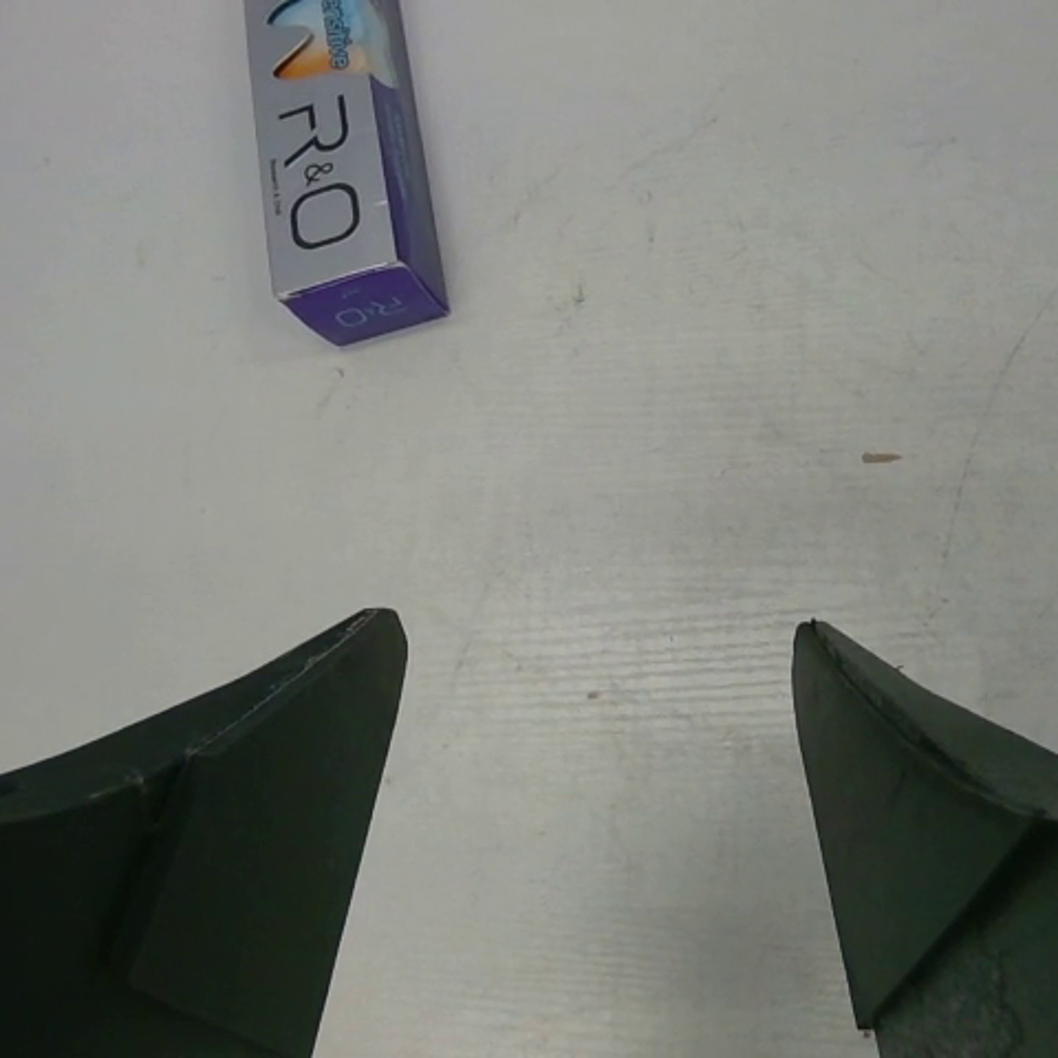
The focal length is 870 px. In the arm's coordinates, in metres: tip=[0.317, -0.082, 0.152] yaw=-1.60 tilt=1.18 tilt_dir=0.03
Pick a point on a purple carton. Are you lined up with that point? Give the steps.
Purple carton: pixel (351, 232)
Going straight down, the gripper lands at: (679, 711)
Error right in the image ≈ -0.108 m
Error up in the image ≈ 0.159 m
Image right, in the arm's axes = (cos(yaw), sin(yaw)) = (cos(-1.60), sin(-1.60)) = (-0.029, -1.000)
Image up, in the arm's axes = (-sin(yaw), cos(yaw)) = (1.000, -0.029)
Move = error right × image right + error up × image up = -0.108 × (-0.029, -1.000) + 0.159 × (1.000, -0.029) = (0.162, 0.103) m
Target = tip + move = (0.317, -0.082) + (0.162, 0.103) = (0.479, 0.021) m
Length of the move = √(0.162² + 0.103²) = 0.192 m
Lined up (within 0.02 m)? 0.192 ≥ 0.02, so no
